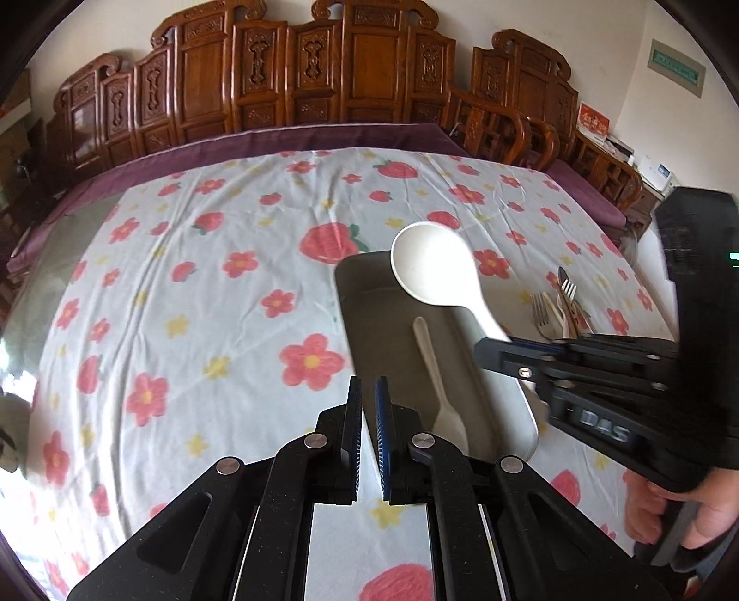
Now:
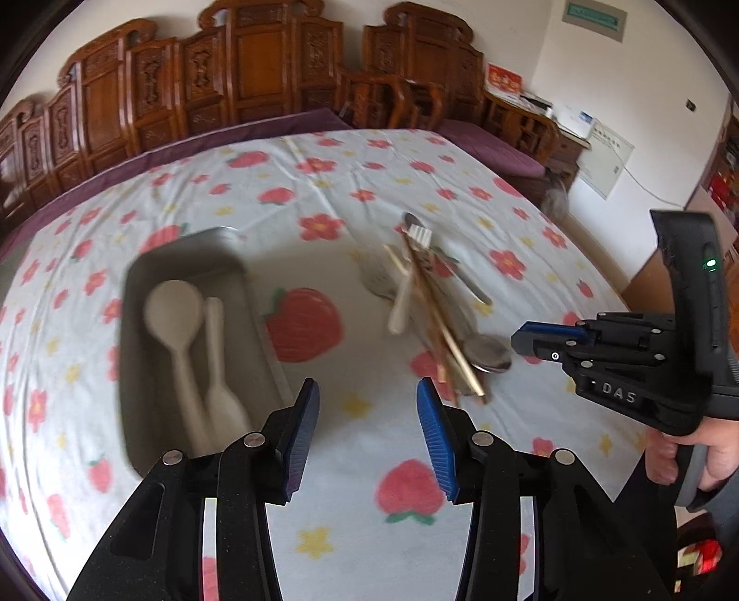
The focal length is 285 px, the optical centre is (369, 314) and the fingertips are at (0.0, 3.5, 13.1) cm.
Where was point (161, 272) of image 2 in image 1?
[359, 279]
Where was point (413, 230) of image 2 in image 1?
[564, 283]
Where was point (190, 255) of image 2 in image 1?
[386, 266]
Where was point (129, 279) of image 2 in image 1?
[337, 279]
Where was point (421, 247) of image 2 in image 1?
[569, 299]
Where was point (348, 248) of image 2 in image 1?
[519, 290]
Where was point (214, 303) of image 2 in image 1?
[421, 322]
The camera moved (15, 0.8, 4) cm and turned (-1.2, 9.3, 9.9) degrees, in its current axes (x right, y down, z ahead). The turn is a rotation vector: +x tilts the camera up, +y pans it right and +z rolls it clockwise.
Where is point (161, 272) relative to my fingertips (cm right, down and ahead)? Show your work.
In image 1: (359, 279)
Lens distortion: too large to triangulate
Depth ~ 22.5 cm
Right of the camera ~ -20.6 cm
Down from the camera ~ -4.1 cm
Offset = (right, down, depth) - fingertips = (-20.6, -4.1, 22.5) - (0.0, 3.5, 13.1) = (-20.6, -7.6, 9.4) cm
Would the fingertips close on that exact spot? no
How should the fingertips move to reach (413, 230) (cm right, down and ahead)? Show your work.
In image 1: (564, 283)
Lens distortion: too large to triangulate
Depth ~ 31.8 cm
Right of the camera ~ 5.1 cm
Down from the camera ~ -9.8 cm
Offset = (right, down, depth) - fingertips = (5.1, -9.8, 31.8) - (0.0, 3.5, 13.1) = (5.1, -13.3, 18.7) cm
Would the fingertips close on that exact spot? no
